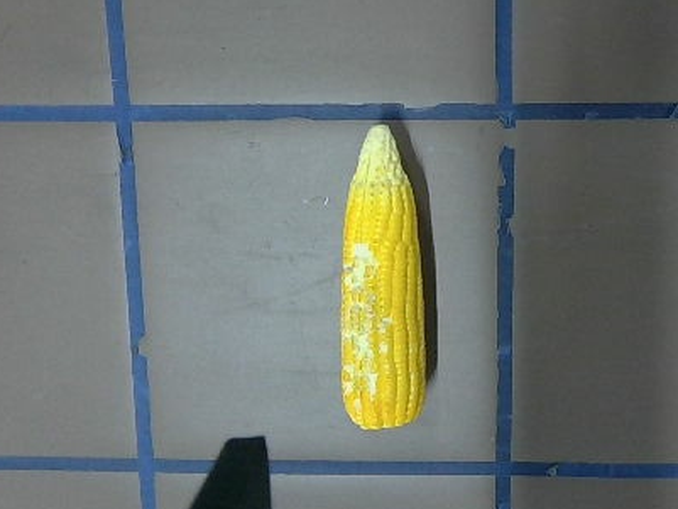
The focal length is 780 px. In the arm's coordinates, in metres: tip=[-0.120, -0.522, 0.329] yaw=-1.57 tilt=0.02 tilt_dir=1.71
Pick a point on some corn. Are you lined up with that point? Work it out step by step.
Corn: pixel (381, 252)
Where the gripper would land: (474, 202)
Gap right in the image ≈ -0.055 m
Gap up in the image ≈ -0.022 m
Image right, in the arm's axes = (cos(yaw), sin(yaw)) = (cos(-1.57), sin(-1.57)) = (0.001, -1.000)
Image up, in the arm's axes = (-sin(yaw), cos(yaw)) = (1.000, 0.001)
Move = gap right × image right + gap up × image up = -0.055 × (0.001, -1.000) + (-0.022) × (1.000, 0.001) = (-0.022, 0.055) m
Target = tip + move = (-0.120, -0.522) + (-0.022, 0.055) = (-0.142, -0.467) m
Distance to move = √((-0.022)² + 0.055²) = 0.059 m
Lined up (within 0.02 m)? 0.059 ≥ 0.02, so no
